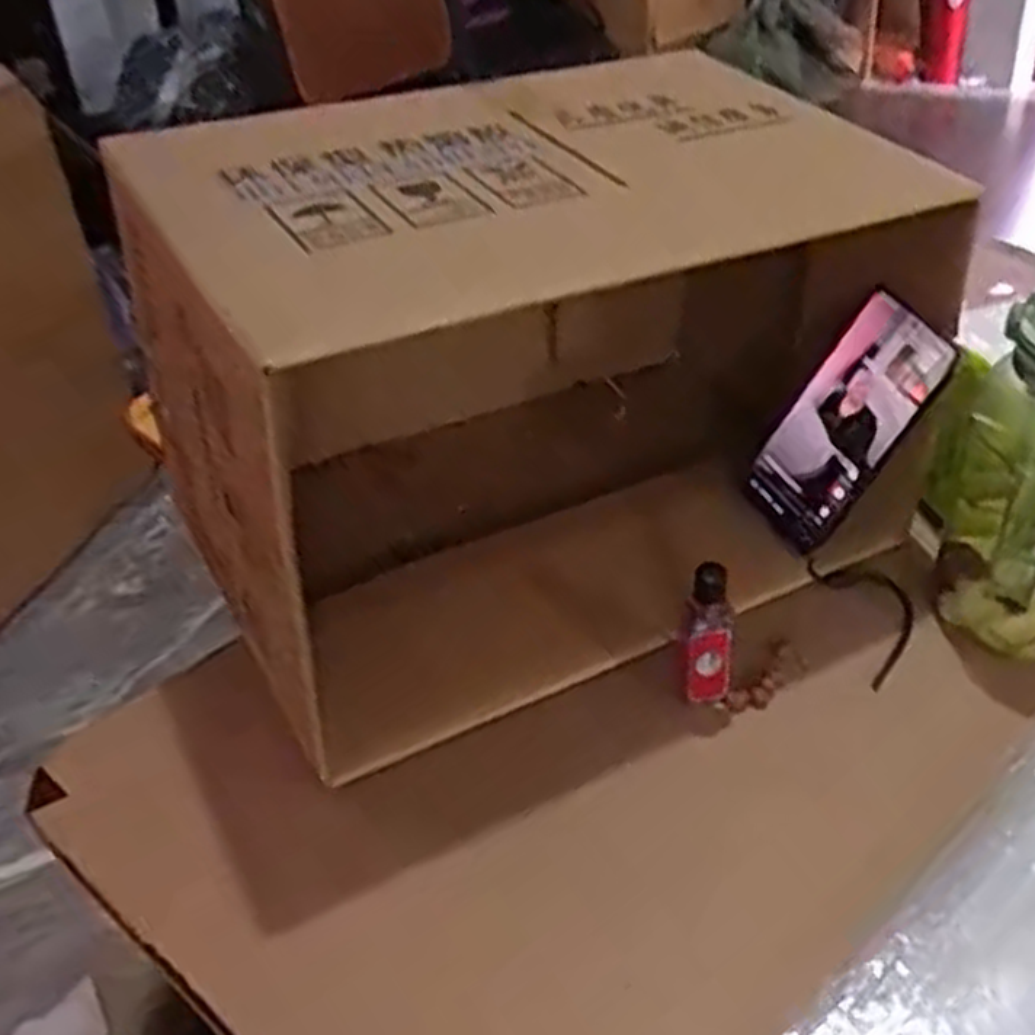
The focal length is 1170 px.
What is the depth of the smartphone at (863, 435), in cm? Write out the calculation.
Edges: (923, 320), (774, 528)
Actual span parallel to the image plane ≈ 15.7 cm
Apparent span = sqrt((923 - 774)^2 + (528 - 320)^2) = 256 px
Distance = focal length * actual span / apparent span = 1170 * 15.7 / 256 = 71.8 cm
